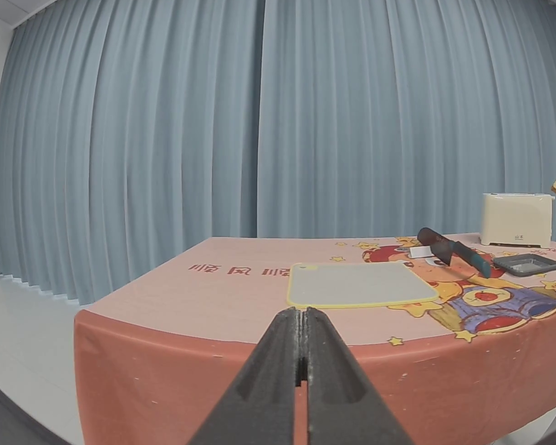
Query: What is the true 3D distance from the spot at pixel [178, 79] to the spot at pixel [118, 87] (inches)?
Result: ~19.0 in
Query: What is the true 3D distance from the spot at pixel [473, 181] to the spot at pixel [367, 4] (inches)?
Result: ~52.2 in
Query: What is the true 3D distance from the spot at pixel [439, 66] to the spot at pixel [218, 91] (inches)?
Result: ~53.9 in
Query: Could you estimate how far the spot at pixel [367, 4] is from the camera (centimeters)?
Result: Approximately 106.9 cm.
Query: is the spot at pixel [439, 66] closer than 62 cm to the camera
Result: no
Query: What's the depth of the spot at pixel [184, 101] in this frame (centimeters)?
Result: The depth is 123.9 cm.
